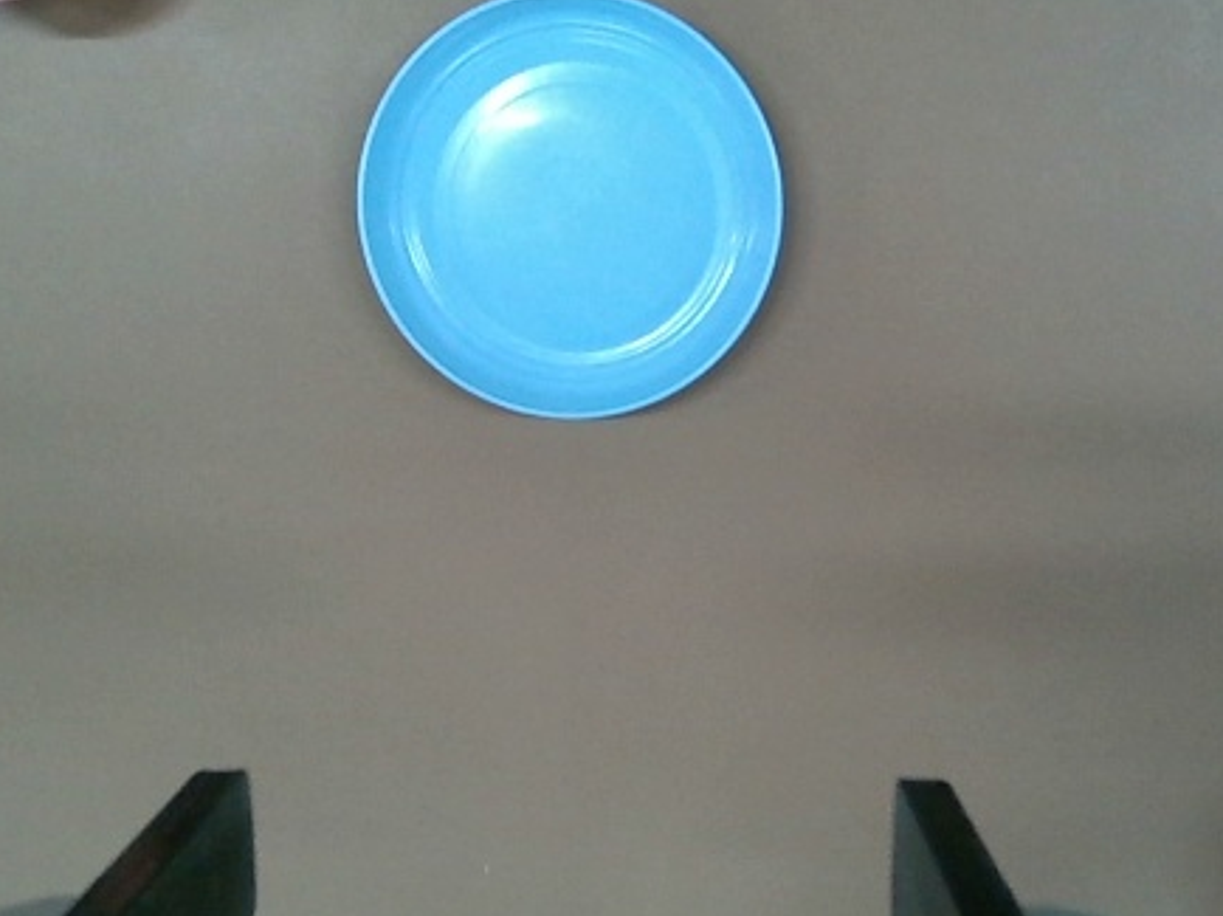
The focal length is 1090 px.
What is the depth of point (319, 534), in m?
0.57
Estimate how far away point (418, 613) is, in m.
0.58
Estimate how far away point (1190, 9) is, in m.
0.50
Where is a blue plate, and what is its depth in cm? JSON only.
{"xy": [570, 164], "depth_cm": 52.4}
